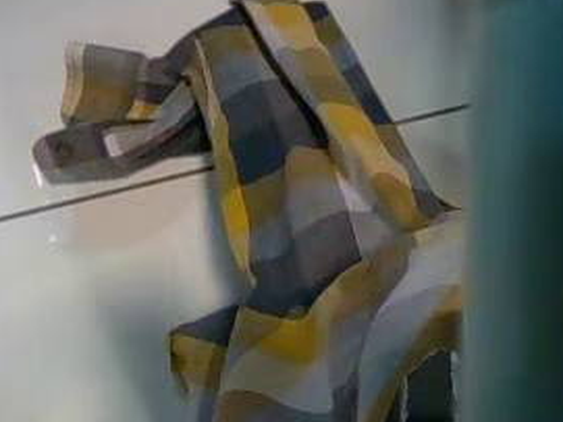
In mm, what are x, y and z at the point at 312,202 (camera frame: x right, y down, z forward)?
(17, -5, 466)

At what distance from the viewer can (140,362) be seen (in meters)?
0.689

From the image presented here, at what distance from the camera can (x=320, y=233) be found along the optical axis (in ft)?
1.491

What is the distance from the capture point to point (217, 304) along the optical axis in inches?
26.62

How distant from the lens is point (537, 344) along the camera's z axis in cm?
9.3

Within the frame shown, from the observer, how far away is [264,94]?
1.744 feet

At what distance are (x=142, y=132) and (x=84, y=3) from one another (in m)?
0.121

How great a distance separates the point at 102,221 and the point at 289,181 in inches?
9.68

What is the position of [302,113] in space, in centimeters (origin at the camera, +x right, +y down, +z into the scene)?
(1.2, -5.8, 50.7)

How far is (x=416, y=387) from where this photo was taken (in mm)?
99

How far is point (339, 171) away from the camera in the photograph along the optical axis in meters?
0.466

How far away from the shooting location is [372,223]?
17.19 inches

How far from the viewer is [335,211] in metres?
0.455

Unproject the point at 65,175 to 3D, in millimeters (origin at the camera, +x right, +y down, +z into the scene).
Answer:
(-154, -25, 647)

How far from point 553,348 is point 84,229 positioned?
625mm
